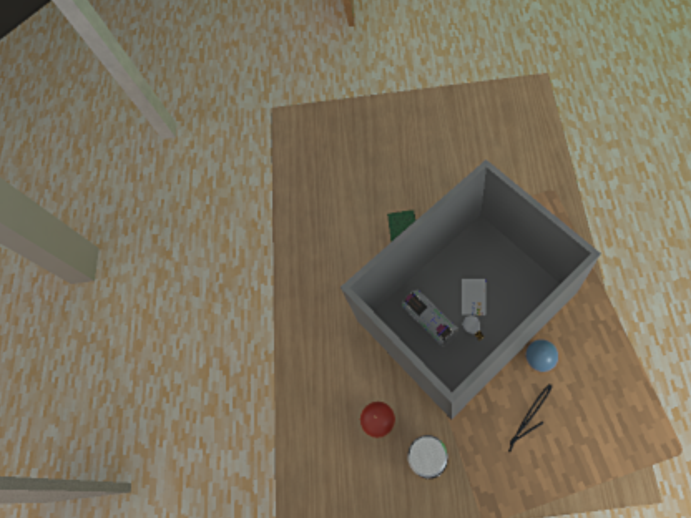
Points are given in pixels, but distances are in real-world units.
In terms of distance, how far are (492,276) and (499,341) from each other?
152 mm

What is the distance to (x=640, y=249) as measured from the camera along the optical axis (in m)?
2.19

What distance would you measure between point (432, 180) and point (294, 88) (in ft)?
5.23

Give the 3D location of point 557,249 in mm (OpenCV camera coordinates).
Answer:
(439, -19, 1136)

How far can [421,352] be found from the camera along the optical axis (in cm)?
123.4

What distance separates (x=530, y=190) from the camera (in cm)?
134.5

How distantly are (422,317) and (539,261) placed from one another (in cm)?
30.0

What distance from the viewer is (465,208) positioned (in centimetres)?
123.1

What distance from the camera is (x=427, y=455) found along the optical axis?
105.2 cm

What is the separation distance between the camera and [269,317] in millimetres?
2349

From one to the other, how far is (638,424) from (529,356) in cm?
25.8

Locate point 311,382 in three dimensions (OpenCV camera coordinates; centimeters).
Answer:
(-7.0, 26.8, 125.6)

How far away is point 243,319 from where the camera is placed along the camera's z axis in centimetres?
236.6

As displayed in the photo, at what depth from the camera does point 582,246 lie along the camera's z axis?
1.04m

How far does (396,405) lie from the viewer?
1204mm

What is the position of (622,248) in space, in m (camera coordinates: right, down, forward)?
(1.129, -0.043, 2.207)
